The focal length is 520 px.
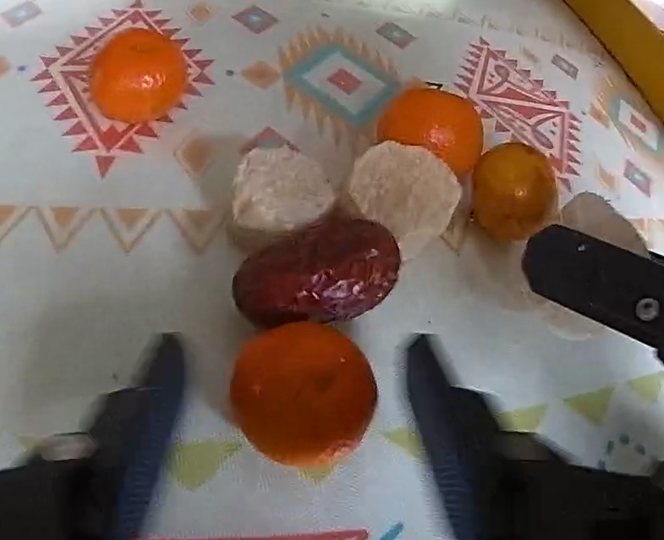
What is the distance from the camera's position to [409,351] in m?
0.118

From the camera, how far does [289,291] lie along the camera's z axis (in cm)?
12.1

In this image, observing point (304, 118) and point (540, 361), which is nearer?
point (540, 361)

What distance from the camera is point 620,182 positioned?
0.222 metres

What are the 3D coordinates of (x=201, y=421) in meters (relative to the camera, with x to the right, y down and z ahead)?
(-0.031, 0.038, 0.122)

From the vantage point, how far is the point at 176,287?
14.0 centimetres

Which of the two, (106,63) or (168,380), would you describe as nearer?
(168,380)

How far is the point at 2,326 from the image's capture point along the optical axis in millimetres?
119

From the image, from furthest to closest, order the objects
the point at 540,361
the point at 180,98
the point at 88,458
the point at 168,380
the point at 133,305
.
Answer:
the point at 180,98
the point at 540,361
the point at 133,305
the point at 168,380
the point at 88,458

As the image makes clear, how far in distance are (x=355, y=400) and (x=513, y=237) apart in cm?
8.9

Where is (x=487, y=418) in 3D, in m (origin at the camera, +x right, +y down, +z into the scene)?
(0.028, 0.027, 0.090)

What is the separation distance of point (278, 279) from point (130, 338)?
0.044 metres

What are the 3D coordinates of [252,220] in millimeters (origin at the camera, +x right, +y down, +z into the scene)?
(-21, -13, 139)

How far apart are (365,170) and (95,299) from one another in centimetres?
8.5

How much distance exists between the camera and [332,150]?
7.24 inches

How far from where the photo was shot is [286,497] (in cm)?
11.7

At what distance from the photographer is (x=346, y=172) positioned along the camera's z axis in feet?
0.589

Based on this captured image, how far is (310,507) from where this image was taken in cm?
11.8

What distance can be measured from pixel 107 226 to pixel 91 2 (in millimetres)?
134

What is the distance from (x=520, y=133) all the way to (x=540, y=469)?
0.180 m

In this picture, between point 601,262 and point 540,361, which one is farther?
point 540,361

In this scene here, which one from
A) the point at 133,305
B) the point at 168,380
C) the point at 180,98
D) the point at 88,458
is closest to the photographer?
the point at 88,458

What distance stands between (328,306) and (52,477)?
75mm
